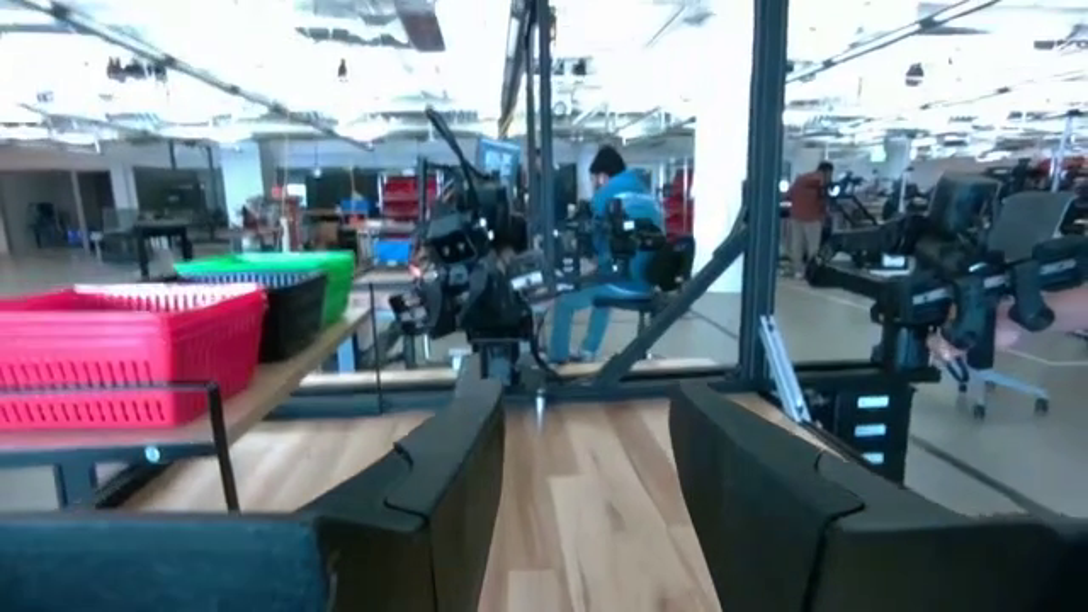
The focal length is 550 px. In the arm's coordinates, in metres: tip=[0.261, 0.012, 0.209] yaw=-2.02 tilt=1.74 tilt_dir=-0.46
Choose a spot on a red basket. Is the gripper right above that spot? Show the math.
Red basket: pixel (104, 334)
Spot straight below the gripper: below the picture
Error right in the picture ~ -0.257 m
Error up in the picture ~ 0.189 m
Picture right, in the arm's axes = (cos(yaw), sin(yaw)) = (cos(-2.02), sin(-2.02)) = (-0.434, -0.901)
Picture up, in the arm's axes = (-sin(yaw), cos(yaw)) = (0.901, -0.434)
Move = error right * picture right + error up * picture up = -0.257 * (-0.434, -0.901) + 0.189 * (0.901, -0.434) = (0.282, 0.150) m
Target = tip + move = (0.261, 0.012) + (0.282, 0.150) = (0.543, 0.162) m
Distance to move = sqrt(0.282**2 + 0.150**2) = 0.319 m
Lined up (within 0.02 m)? 0.319 >= 0.02, so no
